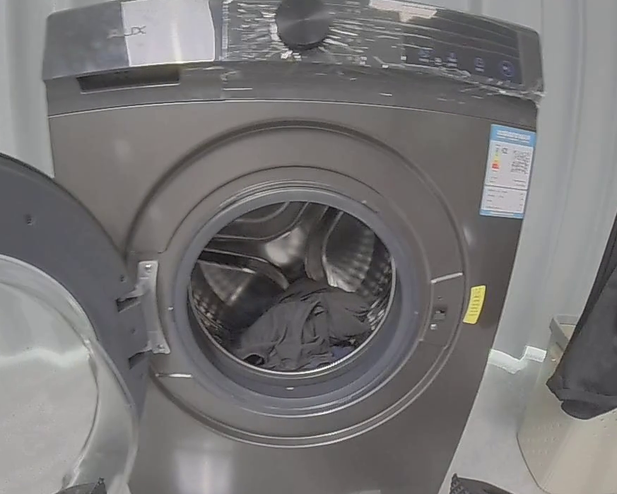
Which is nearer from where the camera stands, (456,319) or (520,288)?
(456,319)

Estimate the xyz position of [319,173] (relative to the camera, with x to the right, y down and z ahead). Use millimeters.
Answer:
(13, -85, 424)

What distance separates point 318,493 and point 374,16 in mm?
703

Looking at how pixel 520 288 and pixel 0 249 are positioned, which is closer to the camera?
pixel 0 249

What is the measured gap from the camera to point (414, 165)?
1.380ft

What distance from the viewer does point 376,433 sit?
1.714 ft

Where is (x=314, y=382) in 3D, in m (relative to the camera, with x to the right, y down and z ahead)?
(0.012, 0.210, 0.548)

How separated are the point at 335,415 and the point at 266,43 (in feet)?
1.62

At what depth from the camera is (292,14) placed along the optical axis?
1.148 feet

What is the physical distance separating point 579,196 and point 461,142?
3.238 feet

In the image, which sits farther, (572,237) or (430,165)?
(572,237)

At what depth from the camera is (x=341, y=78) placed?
15.02 inches

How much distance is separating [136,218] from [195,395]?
26.5cm

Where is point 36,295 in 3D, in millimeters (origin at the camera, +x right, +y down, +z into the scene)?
(-243, 38, 275)

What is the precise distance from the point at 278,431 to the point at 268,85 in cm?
46.9

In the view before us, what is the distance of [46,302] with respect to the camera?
11.20 inches

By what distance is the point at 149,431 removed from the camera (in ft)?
1.59

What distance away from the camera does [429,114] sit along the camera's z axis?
0.40 metres

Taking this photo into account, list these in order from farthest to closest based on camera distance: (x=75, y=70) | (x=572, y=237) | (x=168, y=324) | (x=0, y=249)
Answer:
(x=572, y=237)
(x=168, y=324)
(x=75, y=70)
(x=0, y=249)

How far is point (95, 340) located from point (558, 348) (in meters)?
0.85

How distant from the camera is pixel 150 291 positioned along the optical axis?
17.13 inches

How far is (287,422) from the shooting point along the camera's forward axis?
50.5cm

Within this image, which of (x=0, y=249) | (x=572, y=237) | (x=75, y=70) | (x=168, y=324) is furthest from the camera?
(x=572, y=237)
